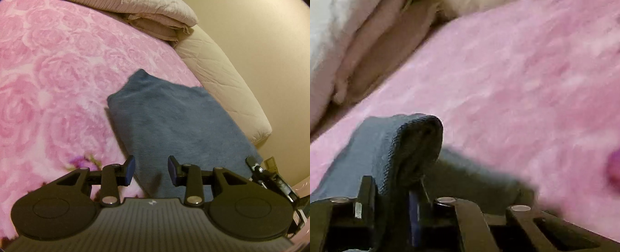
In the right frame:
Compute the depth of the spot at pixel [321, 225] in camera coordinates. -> About 0.076 m from the camera.
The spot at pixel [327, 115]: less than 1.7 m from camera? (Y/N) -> Y
